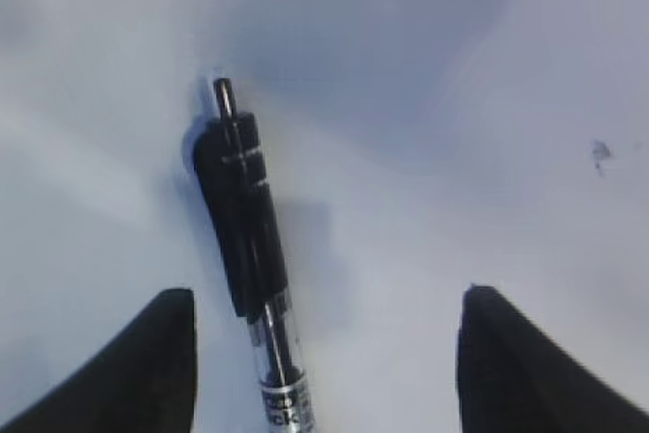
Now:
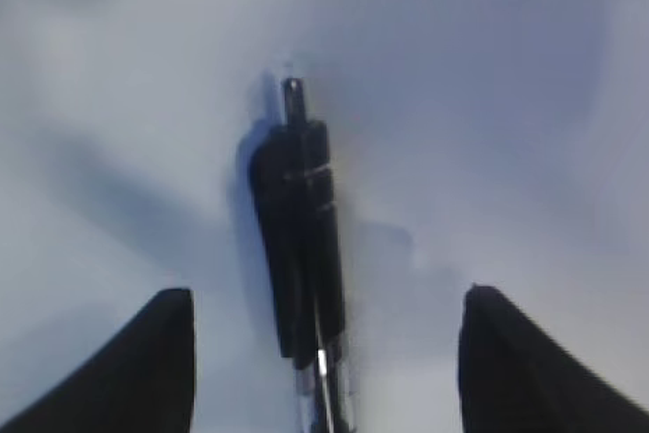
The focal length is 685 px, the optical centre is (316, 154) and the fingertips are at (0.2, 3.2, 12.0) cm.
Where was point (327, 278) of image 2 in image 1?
[266, 243]
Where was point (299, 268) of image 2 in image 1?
[242, 237]
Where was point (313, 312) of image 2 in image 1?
[256, 274]
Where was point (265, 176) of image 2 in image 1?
[206, 161]
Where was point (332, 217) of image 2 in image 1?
[267, 191]
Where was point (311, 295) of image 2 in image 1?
[254, 260]
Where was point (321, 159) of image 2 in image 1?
[253, 144]
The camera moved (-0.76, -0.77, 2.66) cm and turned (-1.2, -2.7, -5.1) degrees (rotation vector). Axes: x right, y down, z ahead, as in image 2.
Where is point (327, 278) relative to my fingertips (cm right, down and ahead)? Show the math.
In image 1: (266, 243)
Lens distortion: small
With the camera's turn undone = (266, 243) rotated by (1.2, 2.7, 5.1) degrees = (291, 225)
Disparity in y = 225 - 278 = -53 px
Pixels from centre = 225 - 154 = 71 px
Depth = (focal length · move down - pixels from centre · move ahead) / disparity = (685 · (-0.77) - 71 · 2.66) / (-53) = (-527.45 - 188.86) / (-53) = -716.31 / (-53) = 13.5 cm
Right of the camera = (x - centre x) · depth / focal length = (327 - 316) · 13.5 / 685 = 0.2 cm
Down from the camera = (y - centre y) · depth / focal length = (278 - 154) · 13.5 / 685 = 2.4 cm
From the fingertips = (right, down, depth) - fingertips = (0.2, 2.4, 13.5) - (0.2, 3.2, 12.0) = (0.0, -0.8, 1.5) cm
Would closing now pinch that exact spot? no
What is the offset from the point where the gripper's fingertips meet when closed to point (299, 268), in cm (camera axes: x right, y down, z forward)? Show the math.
In image 1: (242, 237)
Lens distortion: small
With the camera's turn undone = (242, 237) rotated by (1.2, 2.7, 5.1) degrees = (268, 217)
Disparity in y = 217 - 268 = -51 px
Pixels from centre = 217 - 154 = 63 px
Depth = (focal length · move down - pixels from centre · move ahead) / disparity = (685 · (-0.77) - 63 · 2.66) / (-51) = (-527.45 - 167.58) / (-51) = -695.03 / (-51) = 13.6 cm
Right of the camera = (x - centre x) · depth / focal length = (299 - 316) · 13.6 / 685 = -0.3 cm
Down from the camera = (y - centre y) · depth / focal length = (268 - 154) · 13.6 / 685 = 2.3 cm
From the fingertips = (right, down, depth) - fingertips = (-0.3, 2.3, 13.6) - (0.2, 3.2, 12.0) = (-0.5, -0.9, 1.6) cm
Would closing now pinch that exact spot? no
